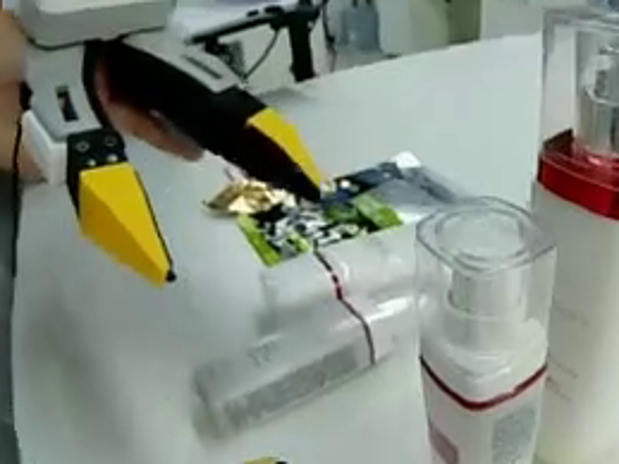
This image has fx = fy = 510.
Taking depth into account, point <388, 108> and the green sachet near <335, 216> are 25.3 cm apart.
The camera depth at the green sachet near <335, 216> is 37.2 cm.
Seen from the camera, the white tube near <297, 362> lies at a depth of 21.9 cm.
As for the tall white bottle near <610, 228> and point <388, 108>, the farther away is point <388, 108>.
